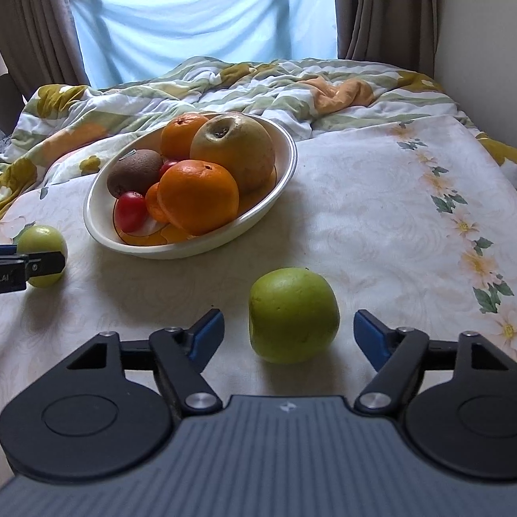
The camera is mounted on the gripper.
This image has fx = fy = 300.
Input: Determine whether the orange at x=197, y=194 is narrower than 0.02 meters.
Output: no
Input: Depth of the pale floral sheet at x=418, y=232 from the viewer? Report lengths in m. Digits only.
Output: 0.219
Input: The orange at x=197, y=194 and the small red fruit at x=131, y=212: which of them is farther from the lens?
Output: small red fruit
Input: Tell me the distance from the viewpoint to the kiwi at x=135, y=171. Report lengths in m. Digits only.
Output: 0.229
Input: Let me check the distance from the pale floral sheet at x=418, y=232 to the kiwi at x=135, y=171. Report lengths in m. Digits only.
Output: 0.241
